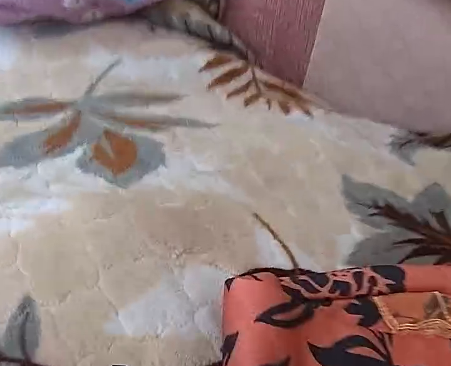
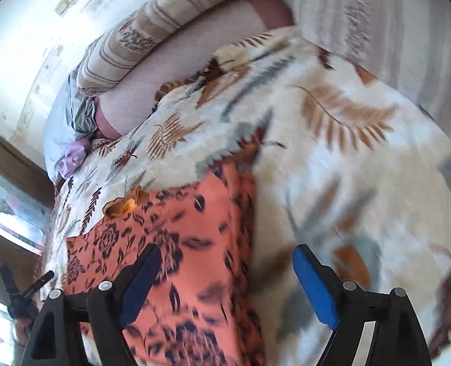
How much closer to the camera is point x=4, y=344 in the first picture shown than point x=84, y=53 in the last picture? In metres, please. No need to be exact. 0.32 m
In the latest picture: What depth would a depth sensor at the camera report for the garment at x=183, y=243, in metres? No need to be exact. 0.21 m
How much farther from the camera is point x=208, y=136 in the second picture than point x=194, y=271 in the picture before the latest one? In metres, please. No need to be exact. 0.17 m
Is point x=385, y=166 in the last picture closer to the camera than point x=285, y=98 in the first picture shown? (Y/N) Y
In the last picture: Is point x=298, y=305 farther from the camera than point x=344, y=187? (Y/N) N
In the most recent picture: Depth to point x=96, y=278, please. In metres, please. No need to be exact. 0.27 m
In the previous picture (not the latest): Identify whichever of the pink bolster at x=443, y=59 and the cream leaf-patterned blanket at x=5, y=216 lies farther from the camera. The pink bolster
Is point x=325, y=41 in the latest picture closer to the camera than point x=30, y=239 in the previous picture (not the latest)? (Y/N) N
